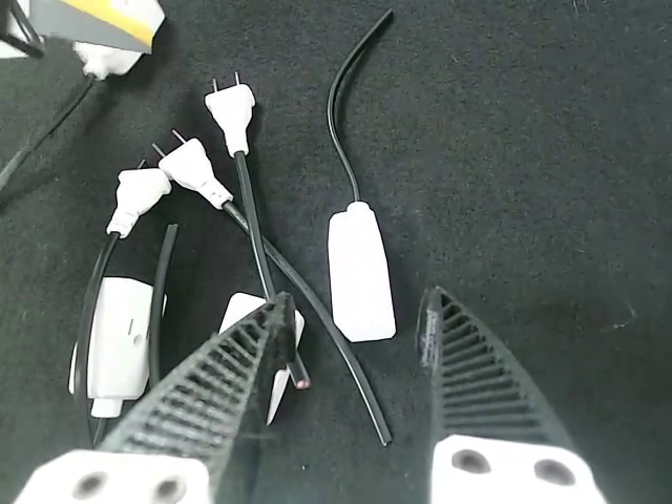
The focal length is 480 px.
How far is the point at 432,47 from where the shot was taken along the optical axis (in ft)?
0.79

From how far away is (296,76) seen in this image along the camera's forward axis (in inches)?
9.88

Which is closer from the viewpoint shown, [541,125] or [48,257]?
[541,125]

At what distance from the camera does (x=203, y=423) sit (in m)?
0.09

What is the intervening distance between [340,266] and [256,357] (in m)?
0.08

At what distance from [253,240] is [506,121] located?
127mm

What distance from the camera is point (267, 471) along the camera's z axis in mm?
186

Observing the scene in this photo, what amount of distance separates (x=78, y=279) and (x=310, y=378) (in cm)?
12.7

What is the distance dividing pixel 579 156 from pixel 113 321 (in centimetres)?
20.8

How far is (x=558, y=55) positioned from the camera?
22.5 cm

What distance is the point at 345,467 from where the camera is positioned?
0.18 m

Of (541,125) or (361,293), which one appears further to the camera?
(541,125)

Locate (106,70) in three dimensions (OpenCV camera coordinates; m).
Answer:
(-0.126, -0.098, 0.269)

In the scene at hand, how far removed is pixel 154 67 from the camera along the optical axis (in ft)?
0.89

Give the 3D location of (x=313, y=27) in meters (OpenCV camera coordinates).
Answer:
(-0.009, -0.118, 0.260)

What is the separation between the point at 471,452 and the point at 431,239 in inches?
5.25

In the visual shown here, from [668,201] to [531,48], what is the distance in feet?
0.31

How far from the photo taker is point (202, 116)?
254mm

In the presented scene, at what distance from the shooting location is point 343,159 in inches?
8.81

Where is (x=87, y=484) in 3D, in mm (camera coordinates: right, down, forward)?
(-38, 37, 75)

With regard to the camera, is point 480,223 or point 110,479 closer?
point 110,479

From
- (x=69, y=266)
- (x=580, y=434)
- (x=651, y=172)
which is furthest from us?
(x=69, y=266)

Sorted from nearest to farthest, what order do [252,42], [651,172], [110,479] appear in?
[110,479] → [651,172] → [252,42]
